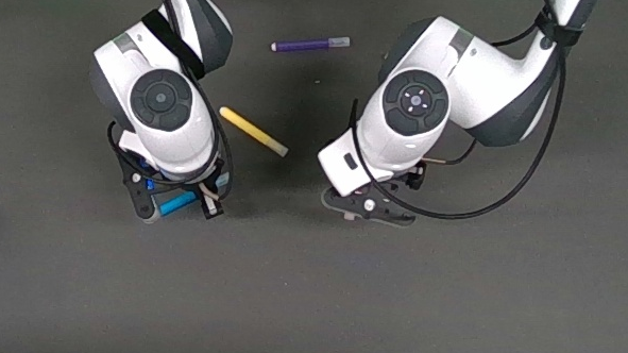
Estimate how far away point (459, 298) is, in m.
1.021
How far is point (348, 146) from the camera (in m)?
0.847
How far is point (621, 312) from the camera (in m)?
1.005
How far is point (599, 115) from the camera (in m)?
1.111
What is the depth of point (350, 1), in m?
1.203
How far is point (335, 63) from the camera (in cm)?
116.8
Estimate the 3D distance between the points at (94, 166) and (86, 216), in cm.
8.3
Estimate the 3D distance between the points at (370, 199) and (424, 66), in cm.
21.8
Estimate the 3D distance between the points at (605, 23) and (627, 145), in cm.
22.2
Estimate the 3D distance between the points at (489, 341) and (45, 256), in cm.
67.6
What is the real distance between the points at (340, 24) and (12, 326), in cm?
71.6
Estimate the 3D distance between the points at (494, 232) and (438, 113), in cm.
41.4
